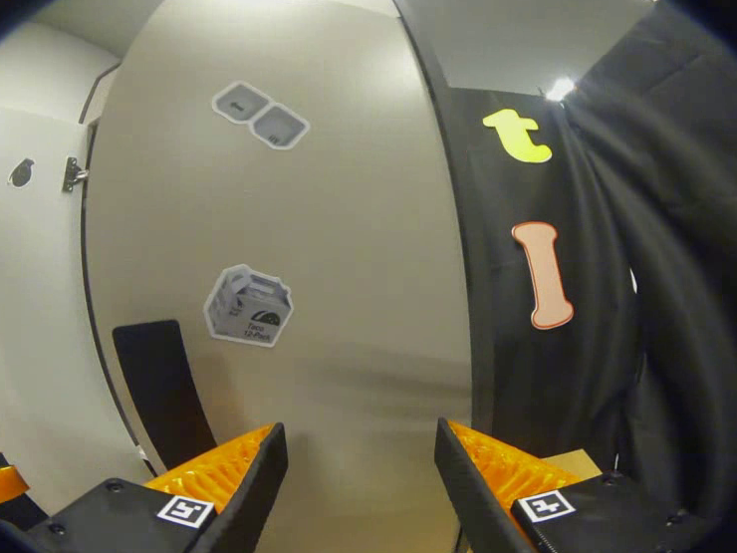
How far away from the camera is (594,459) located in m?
0.646

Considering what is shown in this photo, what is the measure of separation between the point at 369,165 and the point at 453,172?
67 millimetres

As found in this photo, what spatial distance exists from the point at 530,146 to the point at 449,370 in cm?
97.3

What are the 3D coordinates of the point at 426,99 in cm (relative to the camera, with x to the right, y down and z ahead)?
(5.3, -18.0, 24.0)

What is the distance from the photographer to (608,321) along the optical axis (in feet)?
2.360

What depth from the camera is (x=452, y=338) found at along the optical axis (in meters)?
0.241

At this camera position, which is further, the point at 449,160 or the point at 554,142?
the point at 554,142

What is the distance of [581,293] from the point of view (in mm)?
753

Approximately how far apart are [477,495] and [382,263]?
0.595 feet

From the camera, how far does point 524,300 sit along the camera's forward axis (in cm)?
73.1

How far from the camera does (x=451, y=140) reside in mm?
234

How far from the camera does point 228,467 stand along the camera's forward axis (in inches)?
3.60

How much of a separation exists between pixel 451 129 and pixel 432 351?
8.16 inches

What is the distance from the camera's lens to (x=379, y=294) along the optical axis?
0.757ft

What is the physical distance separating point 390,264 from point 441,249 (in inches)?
1.69

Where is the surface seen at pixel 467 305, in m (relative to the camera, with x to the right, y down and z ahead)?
(0.079, 0.025, 0.243)

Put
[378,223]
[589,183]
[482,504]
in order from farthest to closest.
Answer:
[589,183] > [378,223] > [482,504]

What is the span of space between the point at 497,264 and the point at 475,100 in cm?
71.8

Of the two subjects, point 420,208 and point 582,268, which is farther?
point 582,268

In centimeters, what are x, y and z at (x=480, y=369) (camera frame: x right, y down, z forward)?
(9.5, 8.7, 24.5)

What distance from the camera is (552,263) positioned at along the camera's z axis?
754mm

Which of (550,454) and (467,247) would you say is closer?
(467,247)

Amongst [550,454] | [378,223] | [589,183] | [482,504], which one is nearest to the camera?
[482,504]
